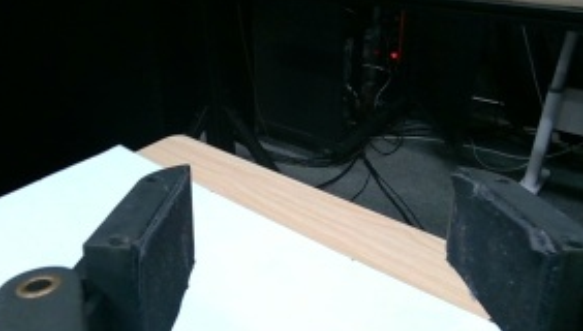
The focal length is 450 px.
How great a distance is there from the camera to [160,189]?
0.087 metres

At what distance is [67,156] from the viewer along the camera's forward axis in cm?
136.9

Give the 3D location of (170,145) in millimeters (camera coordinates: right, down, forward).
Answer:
(-187, -30, 690)

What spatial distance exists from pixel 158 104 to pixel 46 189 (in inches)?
44.05

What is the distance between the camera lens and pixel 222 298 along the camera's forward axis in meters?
0.394

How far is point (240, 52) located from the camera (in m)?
1.557

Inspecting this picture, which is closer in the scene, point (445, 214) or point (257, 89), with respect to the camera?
point (445, 214)

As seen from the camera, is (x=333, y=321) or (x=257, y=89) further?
(x=257, y=89)

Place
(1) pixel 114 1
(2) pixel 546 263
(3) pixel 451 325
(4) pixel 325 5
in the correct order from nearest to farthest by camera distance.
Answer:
(2) pixel 546 263
(3) pixel 451 325
(1) pixel 114 1
(4) pixel 325 5

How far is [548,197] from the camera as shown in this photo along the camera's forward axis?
5.175 ft

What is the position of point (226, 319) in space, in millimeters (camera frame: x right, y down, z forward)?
(-55, 129, 373)

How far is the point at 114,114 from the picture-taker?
1.484 meters

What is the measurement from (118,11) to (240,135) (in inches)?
22.44

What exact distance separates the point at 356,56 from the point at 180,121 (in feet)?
2.498

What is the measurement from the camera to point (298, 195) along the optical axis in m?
0.562

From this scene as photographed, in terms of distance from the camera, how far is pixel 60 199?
532 mm

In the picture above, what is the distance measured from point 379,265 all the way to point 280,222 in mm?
125

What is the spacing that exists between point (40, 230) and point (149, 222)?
48.4cm

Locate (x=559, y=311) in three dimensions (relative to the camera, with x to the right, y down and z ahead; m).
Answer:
(0.041, 0.023, 0.070)

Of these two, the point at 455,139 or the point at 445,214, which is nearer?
the point at 445,214

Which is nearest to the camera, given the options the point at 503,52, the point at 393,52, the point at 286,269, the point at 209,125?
the point at 286,269

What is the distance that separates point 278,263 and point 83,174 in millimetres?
311

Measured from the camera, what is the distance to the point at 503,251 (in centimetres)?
8.1
